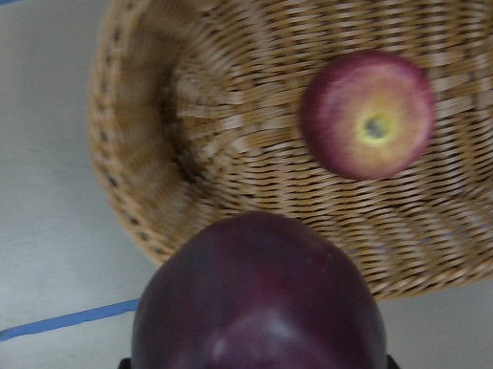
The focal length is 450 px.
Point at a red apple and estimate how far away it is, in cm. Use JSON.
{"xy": [367, 107], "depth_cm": 24.0}
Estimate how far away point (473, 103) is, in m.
0.310
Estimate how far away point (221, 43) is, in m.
0.290
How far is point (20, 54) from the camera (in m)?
0.299
